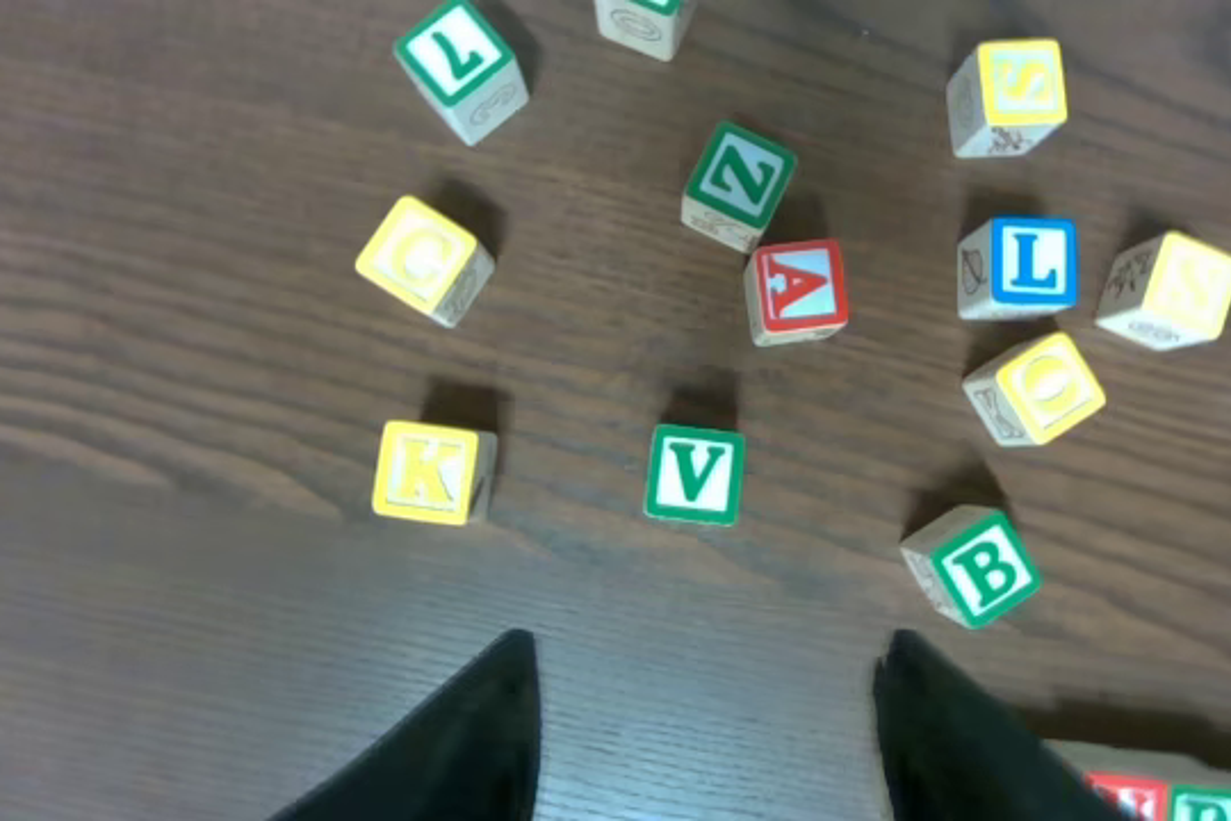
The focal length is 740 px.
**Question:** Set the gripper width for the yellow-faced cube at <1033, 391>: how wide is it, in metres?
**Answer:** Approx. 0.038 metres.

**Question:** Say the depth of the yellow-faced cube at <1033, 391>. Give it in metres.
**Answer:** Approx. 0.250 metres.

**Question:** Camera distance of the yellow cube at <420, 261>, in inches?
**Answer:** Approx. 9.4 inches.

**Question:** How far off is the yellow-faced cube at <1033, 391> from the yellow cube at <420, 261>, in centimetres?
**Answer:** Approx. 20.8 centimetres.

